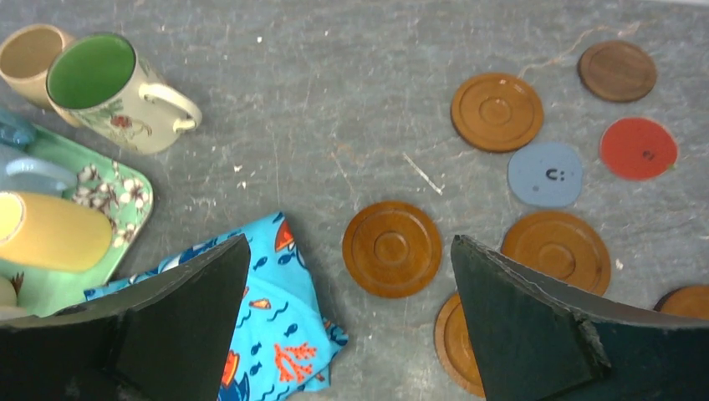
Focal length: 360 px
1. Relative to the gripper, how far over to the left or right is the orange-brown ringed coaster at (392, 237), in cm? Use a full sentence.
The left/right gap between the gripper fingers and the orange-brown ringed coaster at (392, 237) measures 4.6 centimeters to the right.
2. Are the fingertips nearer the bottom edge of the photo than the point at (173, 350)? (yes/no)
No.
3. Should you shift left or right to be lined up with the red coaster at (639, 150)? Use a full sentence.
Relative to the end effector, the red coaster at (639, 150) falls on the right.
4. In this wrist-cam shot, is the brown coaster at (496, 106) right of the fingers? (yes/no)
yes
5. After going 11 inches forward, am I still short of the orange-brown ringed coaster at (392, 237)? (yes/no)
no
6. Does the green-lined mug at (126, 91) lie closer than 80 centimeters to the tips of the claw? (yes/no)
yes
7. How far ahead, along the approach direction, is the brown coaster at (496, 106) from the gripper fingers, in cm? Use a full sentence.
For the fingertips to be even with the brown coaster at (496, 106), the arm must advance 29.3 centimeters.
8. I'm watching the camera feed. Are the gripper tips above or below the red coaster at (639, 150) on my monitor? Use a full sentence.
In the shot, the gripper tips are below the red coaster at (639, 150).
